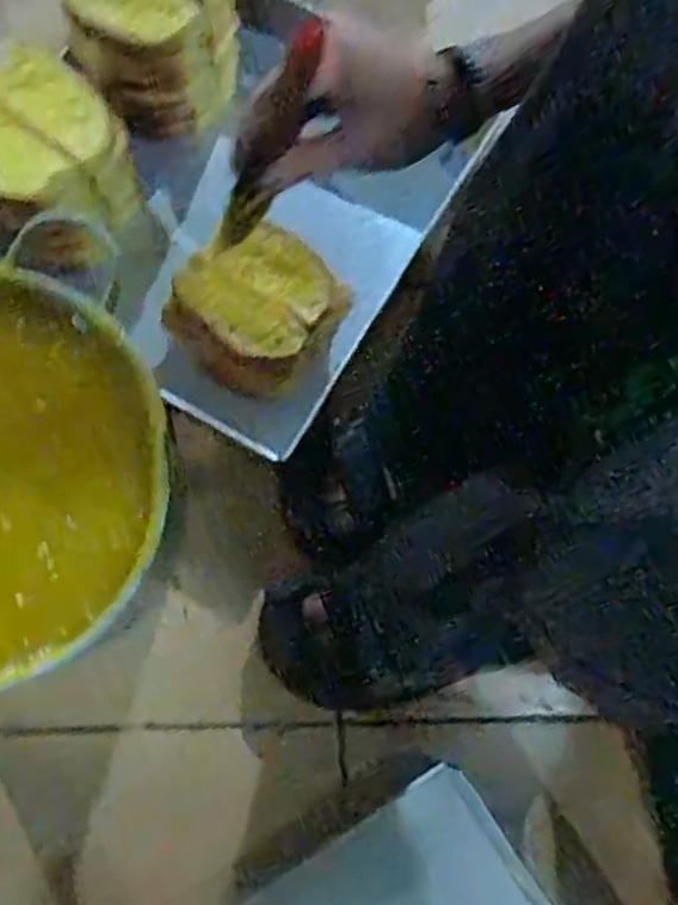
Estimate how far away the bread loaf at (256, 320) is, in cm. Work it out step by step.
Edges: (310, 247), (195, 362)
Real size ≈ 14.8 cm
Apparent size = sqrt((310 - 195)^2 + (362 - 247)^2) = 163 px
Focal length ≈ 760 px
Distance from the camera = focal length * real size / apparent size = 760 * 14.8 / 163 = 69.0 cm
